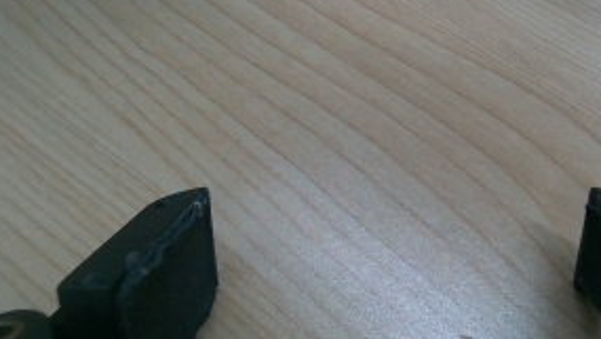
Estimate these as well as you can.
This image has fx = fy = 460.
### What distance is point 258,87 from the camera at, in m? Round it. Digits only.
0.13

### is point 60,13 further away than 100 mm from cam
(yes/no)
Yes

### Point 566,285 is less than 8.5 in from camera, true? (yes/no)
Yes

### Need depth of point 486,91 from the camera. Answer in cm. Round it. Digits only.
12

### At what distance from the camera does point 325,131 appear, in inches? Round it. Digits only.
5

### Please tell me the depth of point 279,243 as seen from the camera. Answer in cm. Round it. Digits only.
11

